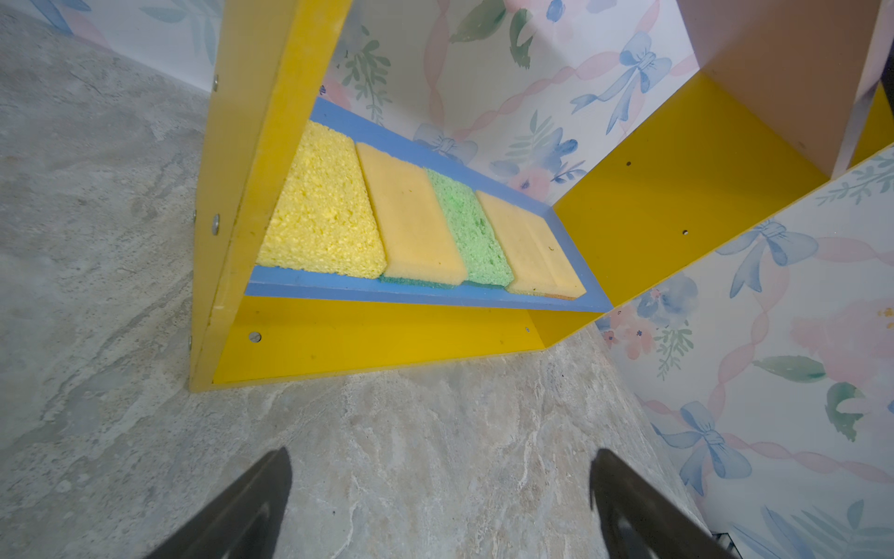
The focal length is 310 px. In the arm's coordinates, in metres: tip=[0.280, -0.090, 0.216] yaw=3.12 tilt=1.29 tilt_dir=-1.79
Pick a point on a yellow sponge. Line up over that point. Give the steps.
Yellow sponge: at (545, 272)
Spot straight below the gripper: (267, 549)
Error right in the image: about 0.169 m
Error up in the image: about 0.215 m
Image right, in the arm's axes = (cos(yaw), sin(yaw)) = (cos(3.12), sin(3.12)) = (-1.000, 0.022)
Image up, in the arm's axes = (-sin(yaw), cos(yaw)) = (-0.022, -1.000)
Move = error right * image right + error up * image up = 0.169 * (-1.000, 0.022) + 0.215 * (-0.022, -1.000) = (-0.174, -0.211) m
Target = tip + move = (0.280, -0.090) + (-0.174, -0.211) = (0.106, -0.301) m
Distance to move = sqrt((-0.174)^2 + (-0.211)^2) = 0.273 m
Lined up to begin with (within 0.02 m)? 0.273 >= 0.02, so no
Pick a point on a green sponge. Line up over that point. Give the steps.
Green sponge: at (470, 228)
Spot straight below the gripper: (267, 549)
Error right in the image: about 0.065 m
Error up in the image: about 0.210 m
Image right, in the arm's axes = (cos(yaw), sin(yaw)) = (cos(3.12), sin(3.12)) = (-1.000, 0.022)
Image up, in the arm's axes = (-sin(yaw), cos(yaw)) = (-0.022, -1.000)
Move = error right * image right + error up * image up = 0.065 * (-1.000, 0.022) + 0.210 * (-0.022, -1.000) = (-0.070, -0.209) m
Target = tip + move = (0.280, -0.090) + (-0.070, -0.209) = (0.210, -0.299) m
Distance to move = sqrt((-0.070)^2 + (-0.209)^2) = 0.220 m
Lined up to begin with (within 0.02 m)? 0.220 >= 0.02, so no
